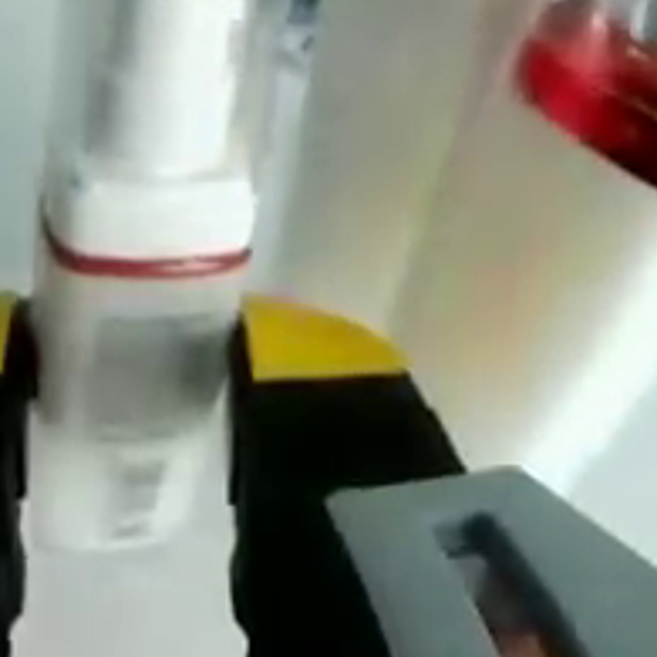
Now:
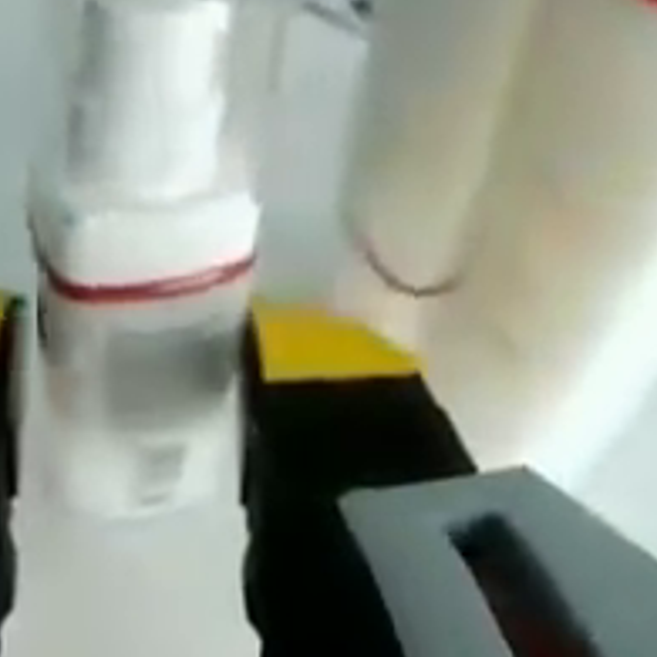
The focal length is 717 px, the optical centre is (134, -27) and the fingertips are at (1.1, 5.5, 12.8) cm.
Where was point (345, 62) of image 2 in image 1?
[294, 101]
